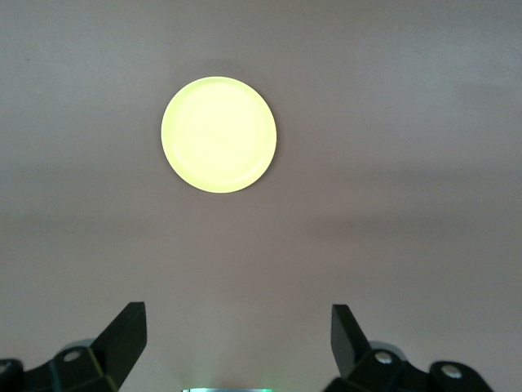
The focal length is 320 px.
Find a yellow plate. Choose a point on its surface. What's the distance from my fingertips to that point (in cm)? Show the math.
Where the fingertips would meet: at (242, 312), depth ≈ 16.4 cm
Yellow plate: at (218, 126), depth ≈ 51.4 cm
Forward = object depth - fingertip depth = 51.4 - 16.4 = 35.0 cm
Right of the fingertips ≈ -6.2 cm
Down from the fingertips ≈ -17.5 cm
Total distance = sqrt(forward^2 + right^2 + down^2) = sqrt(35.0^2 + (-6.2)^2 + (-17.5)^2) = 39.6 cm
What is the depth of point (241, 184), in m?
0.535
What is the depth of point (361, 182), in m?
0.545
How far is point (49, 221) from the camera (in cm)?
56.1
